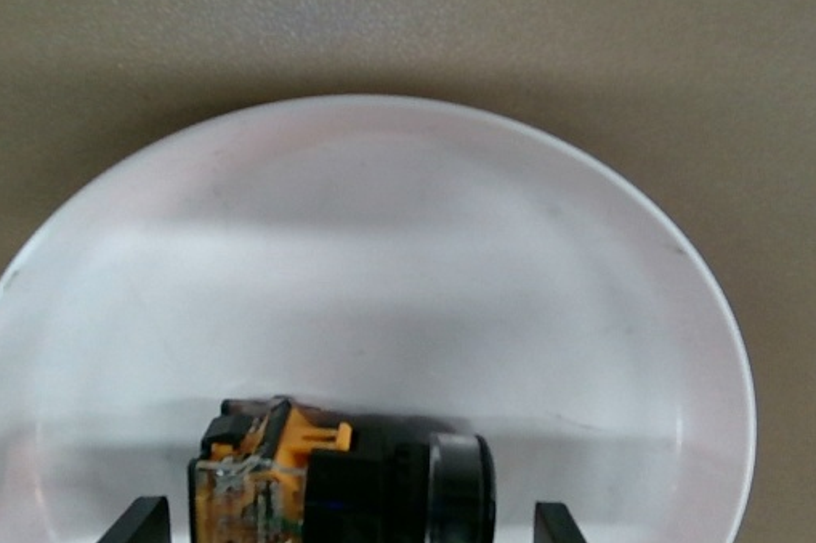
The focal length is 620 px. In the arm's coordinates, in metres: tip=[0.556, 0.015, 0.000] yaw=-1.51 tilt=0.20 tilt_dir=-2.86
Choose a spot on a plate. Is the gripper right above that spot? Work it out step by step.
Plate: at (382, 255)
Spot straight below the gripper: (357, 516)
Gap right in the picture ≈ 0.008 m
Gap up in the picture ≈ 0.071 m
Picture right, in the arm's axes = (cos(yaw), sin(yaw)) = (cos(-1.51), sin(-1.51)) = (0.061, -0.998)
Picture up, in the arm's axes = (-sin(yaw), cos(yaw)) = (0.998, 0.061)
Move = gap right × picture right + gap up × picture up = 0.008 × (0.061, -0.998) + 0.071 × (0.998, 0.061) = (0.071, -0.004) m
Goal = tip + move = (0.556, 0.015) + (0.071, -0.004) = (0.627, 0.011) m
Length of the move = √(0.071² + (-0.004)²) = 0.071 m
Lined up (within 0.02 m)? 0.071 ≥ 0.02, so no
